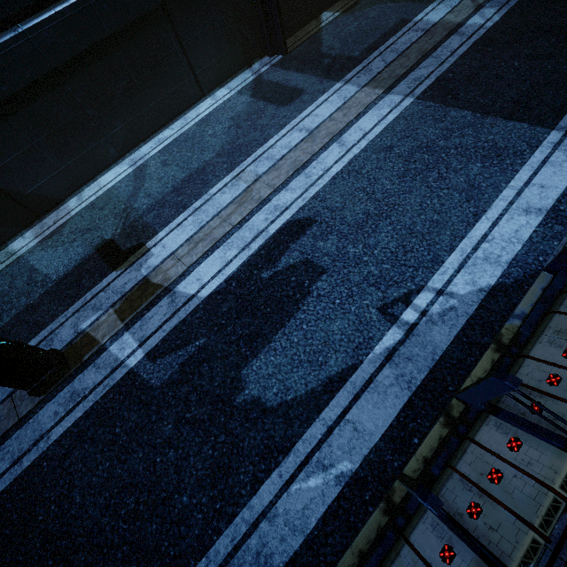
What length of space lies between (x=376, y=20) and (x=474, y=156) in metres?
6.99

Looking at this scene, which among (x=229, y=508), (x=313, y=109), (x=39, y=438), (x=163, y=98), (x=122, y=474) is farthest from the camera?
(x=163, y=98)

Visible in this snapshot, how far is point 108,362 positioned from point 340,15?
41.8ft

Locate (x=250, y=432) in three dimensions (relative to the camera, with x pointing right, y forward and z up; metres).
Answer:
(-0.46, 3.89, -2.05)

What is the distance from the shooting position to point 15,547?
3840 mm

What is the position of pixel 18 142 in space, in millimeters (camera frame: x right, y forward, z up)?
(-6212, 6637, 3308)

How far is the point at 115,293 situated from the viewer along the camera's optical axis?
575 cm

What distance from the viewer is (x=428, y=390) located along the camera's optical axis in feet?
12.0

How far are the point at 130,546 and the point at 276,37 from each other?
12.4 m

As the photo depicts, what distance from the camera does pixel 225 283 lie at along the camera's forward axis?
5246 millimetres

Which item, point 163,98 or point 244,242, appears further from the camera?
point 163,98

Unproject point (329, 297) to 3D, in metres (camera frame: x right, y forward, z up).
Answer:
(0.75, 4.63, -0.22)

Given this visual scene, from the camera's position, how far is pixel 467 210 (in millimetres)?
4855

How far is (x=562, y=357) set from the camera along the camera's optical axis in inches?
122

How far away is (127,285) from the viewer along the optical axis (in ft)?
19.0

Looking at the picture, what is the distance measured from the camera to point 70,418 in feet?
15.1

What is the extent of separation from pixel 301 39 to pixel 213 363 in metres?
10.9

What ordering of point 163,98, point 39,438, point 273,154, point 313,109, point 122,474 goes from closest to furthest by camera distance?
point 122,474 → point 39,438 → point 273,154 → point 313,109 → point 163,98

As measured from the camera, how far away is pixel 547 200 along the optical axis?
4609 mm

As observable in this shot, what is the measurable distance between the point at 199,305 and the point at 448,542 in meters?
4.42

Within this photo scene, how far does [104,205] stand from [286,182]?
4.84 m

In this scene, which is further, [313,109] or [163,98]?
[163,98]

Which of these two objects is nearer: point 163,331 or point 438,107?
point 163,331
